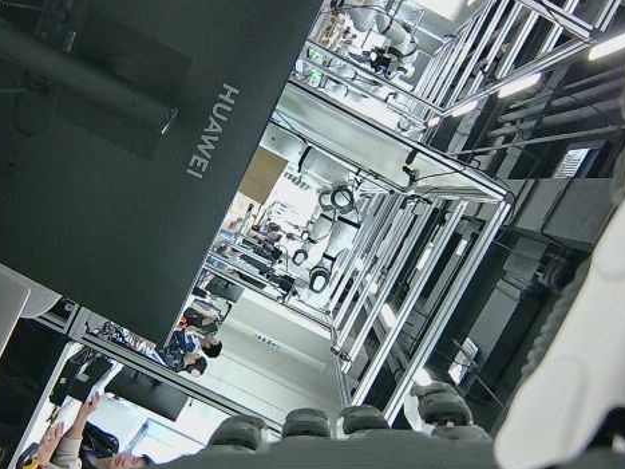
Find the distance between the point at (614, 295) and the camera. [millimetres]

It's about 102 millimetres away.

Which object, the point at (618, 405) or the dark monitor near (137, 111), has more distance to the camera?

the dark monitor near (137, 111)

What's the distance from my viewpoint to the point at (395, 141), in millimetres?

Roughly 2210 millimetres.

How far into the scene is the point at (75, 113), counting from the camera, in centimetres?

The point at (75, 113) sits about 69.4 centimetres away.

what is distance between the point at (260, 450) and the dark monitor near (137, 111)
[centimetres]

approx 53.6 centimetres

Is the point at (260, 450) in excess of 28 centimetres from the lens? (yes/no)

No.

